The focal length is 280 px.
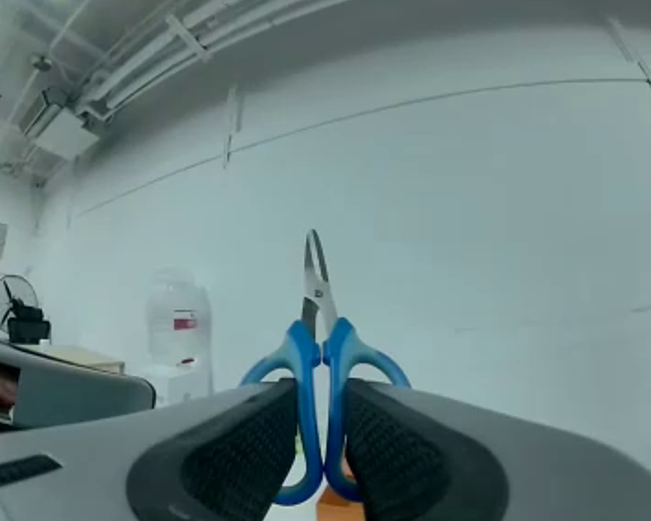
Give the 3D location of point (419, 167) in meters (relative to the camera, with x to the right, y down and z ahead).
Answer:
(0.423, -0.414, 1.173)

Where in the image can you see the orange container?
(340, 516)

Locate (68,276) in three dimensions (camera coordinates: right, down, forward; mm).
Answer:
(-2623, 195, 2228)

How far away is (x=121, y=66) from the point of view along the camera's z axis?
55.80 inches

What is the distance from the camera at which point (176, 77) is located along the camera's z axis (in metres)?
2.144

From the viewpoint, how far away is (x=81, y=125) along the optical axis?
1.956m

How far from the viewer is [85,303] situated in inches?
78.86

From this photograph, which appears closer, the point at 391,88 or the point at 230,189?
the point at 391,88

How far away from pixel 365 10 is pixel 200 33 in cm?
112.0

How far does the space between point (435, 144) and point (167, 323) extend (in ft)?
5.070

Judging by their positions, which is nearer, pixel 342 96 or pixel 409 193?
pixel 409 193

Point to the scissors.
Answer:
(318, 351)

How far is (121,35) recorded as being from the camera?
5.337ft

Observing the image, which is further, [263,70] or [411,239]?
[263,70]

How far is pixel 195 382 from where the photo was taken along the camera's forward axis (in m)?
1.293

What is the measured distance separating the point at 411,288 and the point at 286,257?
0.600 meters

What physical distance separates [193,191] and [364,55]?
137.6 cm

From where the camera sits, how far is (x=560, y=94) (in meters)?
0.962

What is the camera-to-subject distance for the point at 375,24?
1.426 metres
